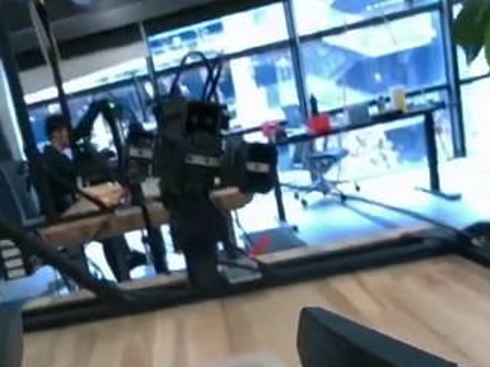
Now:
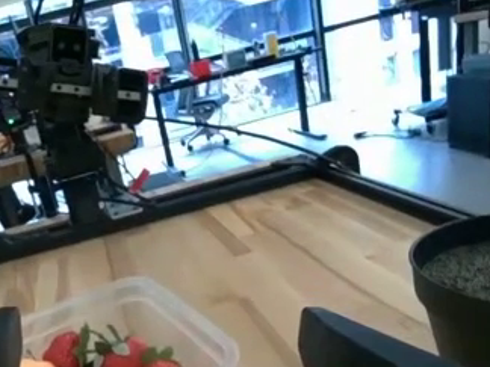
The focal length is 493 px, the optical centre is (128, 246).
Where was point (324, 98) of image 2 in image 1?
[458, 154]
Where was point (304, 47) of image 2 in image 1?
[436, 101]
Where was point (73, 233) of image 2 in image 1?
[191, 294]
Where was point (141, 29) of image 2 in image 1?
[257, 81]
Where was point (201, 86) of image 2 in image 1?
[319, 141]
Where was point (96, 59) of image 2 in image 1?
[225, 130]
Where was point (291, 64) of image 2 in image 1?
[420, 118]
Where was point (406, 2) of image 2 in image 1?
out of view
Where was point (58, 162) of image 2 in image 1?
[180, 224]
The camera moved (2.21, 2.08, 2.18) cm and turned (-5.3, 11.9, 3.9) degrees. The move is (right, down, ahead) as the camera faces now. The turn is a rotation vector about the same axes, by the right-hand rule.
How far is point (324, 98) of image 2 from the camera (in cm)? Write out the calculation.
In image 1: (458, 154)
Lens distortion: small
Without the rotation = (458, 154) rotated by (5.3, -11.9, -3.9) degrees = (324, 101)
Shift in y = 101 − 98 = 3 px, too small to triangulate
Depth by eye ≈ 419.6 cm
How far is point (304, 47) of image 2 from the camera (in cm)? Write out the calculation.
In image 1: (436, 101)
Lens distortion: small
Without the rotation = (436, 101) rotated by (5.3, -11.9, -3.9) degrees = (305, 51)
Shift in y = 51 − 47 = 4 px, too small to triangulate
Depth by eye ≈ 408.3 cm
